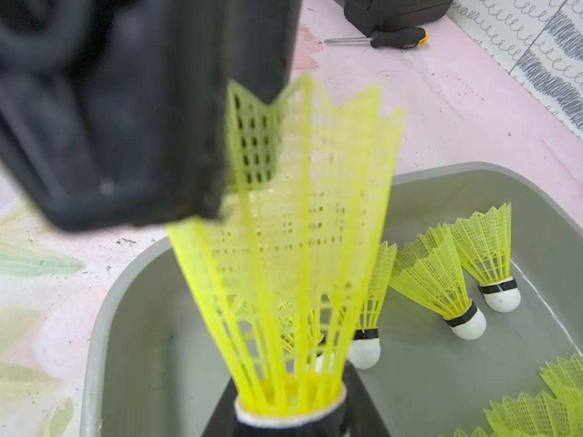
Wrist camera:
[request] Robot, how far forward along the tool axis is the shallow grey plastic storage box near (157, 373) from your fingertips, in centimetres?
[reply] 7.1
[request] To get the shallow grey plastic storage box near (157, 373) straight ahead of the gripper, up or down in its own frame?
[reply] down
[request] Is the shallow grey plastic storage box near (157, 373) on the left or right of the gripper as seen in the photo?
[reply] left
